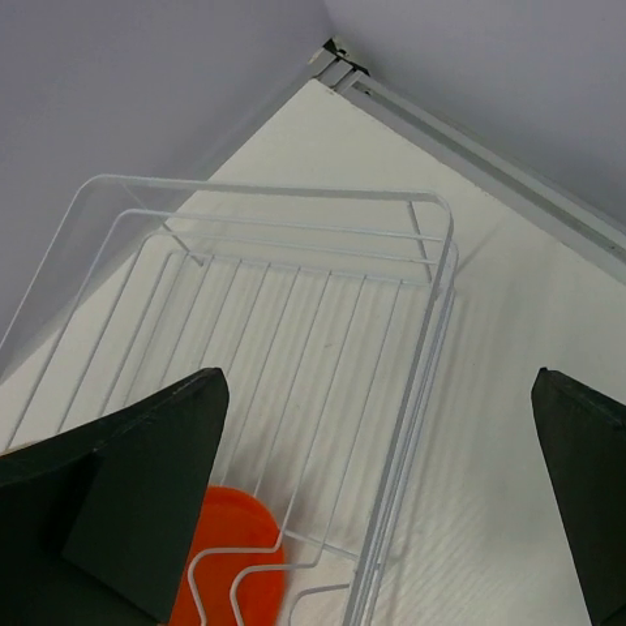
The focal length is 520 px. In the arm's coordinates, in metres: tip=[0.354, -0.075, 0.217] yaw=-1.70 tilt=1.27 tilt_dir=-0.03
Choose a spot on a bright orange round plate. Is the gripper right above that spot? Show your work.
Bright orange round plate: pixel (238, 521)
Going straight down, the gripper lands at: (484, 465)
Offset right in the image ≈ -0.168 m
Offset up in the image ≈ -0.035 m
Image right, in the arm's axes = (cos(yaw), sin(yaw)) = (cos(-1.70), sin(-1.70)) = (-0.129, -0.992)
Image up, in the arm's axes = (-sin(yaw), cos(yaw)) = (0.992, -0.129)
Move = offset right * image right + offset up * image up = -0.168 * (-0.129, -0.992) + (-0.035) * (0.992, -0.129) = (-0.013, 0.171) m
New position = tip + move = (0.354, -0.075) + (-0.013, 0.171) = (0.341, 0.096) m
Length of the move = sqrt((-0.013)^2 + 0.171^2) = 0.171 m
Lined up (within 0.02 m)? 0.171 >= 0.02, so no
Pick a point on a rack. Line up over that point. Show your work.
Rack: pixel (307, 292)
Going straight down, the gripper lands at: (484, 465)
Offset right in the image ≈ -0.137 m
Offset up in the image ≈ 0.144 m
Image right, in the arm's axes = (cos(yaw), sin(yaw)) = (cos(-1.70), sin(-1.70)) = (-0.129, -0.992)
Image up, in the arm's axes = (-sin(yaw), cos(yaw)) = (0.992, -0.129)
Move = offset right * image right + offset up * image up = -0.137 * (-0.129, -0.992) + 0.144 * (0.992, -0.129) = (0.161, 0.117) m
New position = tip + move = (0.354, -0.075) + (0.161, 0.117) = (0.515, 0.042) m
Length of the move = sqrt(0.161^2 + 0.117^2) = 0.199 m
Lined up before moving (within 0.02 m)? 0.199 >= 0.02, so no
